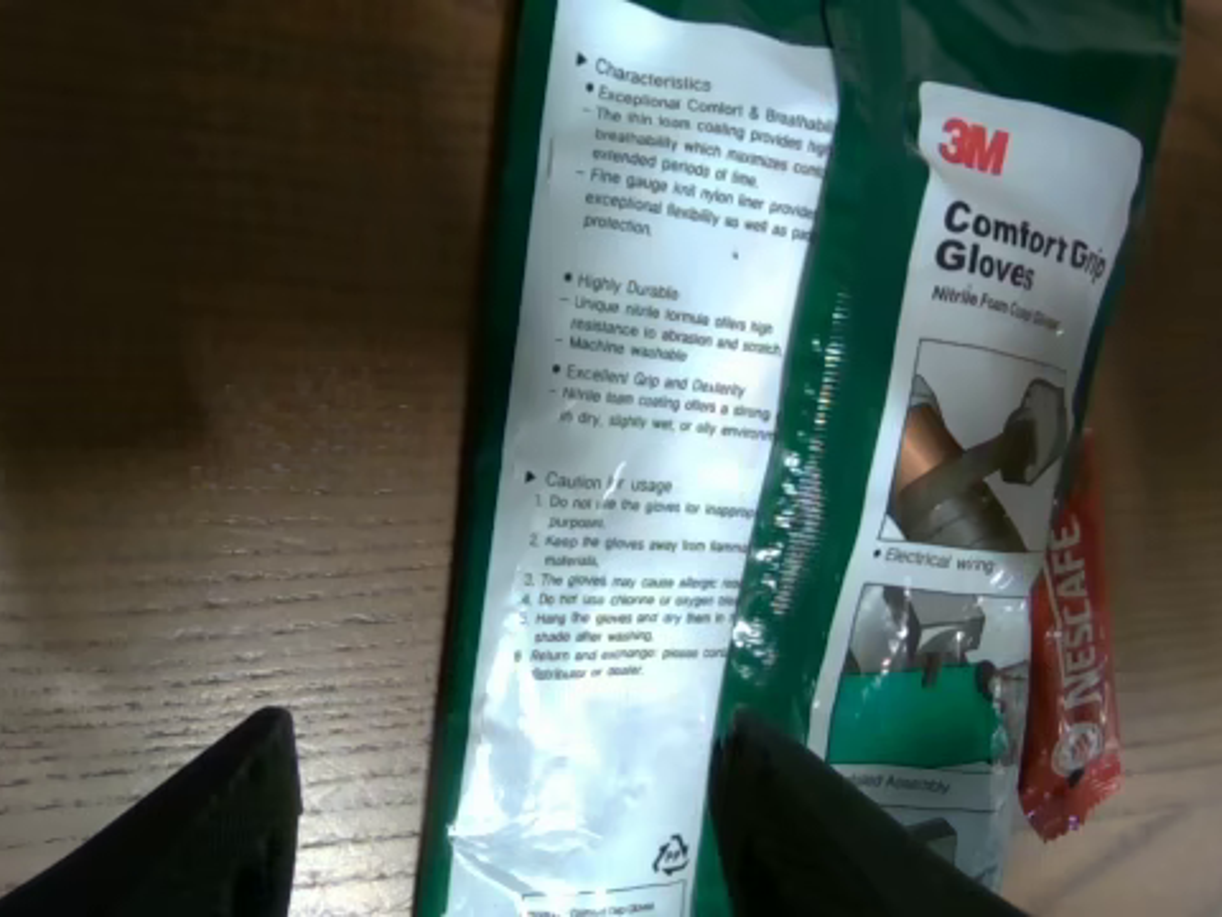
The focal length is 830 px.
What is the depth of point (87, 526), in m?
0.128
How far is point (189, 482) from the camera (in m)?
0.132
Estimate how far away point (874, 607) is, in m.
0.159
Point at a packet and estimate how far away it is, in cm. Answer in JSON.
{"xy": [665, 131], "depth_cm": 14.0}
